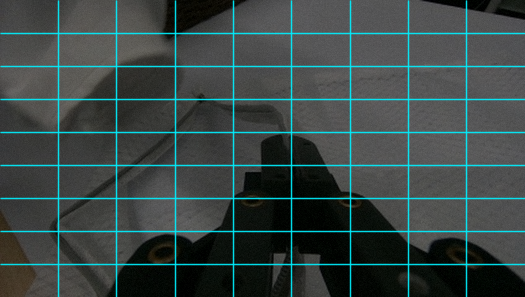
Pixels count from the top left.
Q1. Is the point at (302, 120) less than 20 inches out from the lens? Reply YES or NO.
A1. YES.

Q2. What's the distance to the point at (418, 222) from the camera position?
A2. 6.4 inches.

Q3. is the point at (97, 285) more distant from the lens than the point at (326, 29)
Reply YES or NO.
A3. NO.

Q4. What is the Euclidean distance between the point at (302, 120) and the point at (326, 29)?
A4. 6.5 inches.

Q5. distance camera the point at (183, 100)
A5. 10.1 inches.

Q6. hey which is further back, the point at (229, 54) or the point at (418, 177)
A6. The point at (229, 54).

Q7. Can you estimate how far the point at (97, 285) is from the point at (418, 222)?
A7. 7.5 inches.

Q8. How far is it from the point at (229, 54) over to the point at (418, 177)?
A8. 9.1 inches.

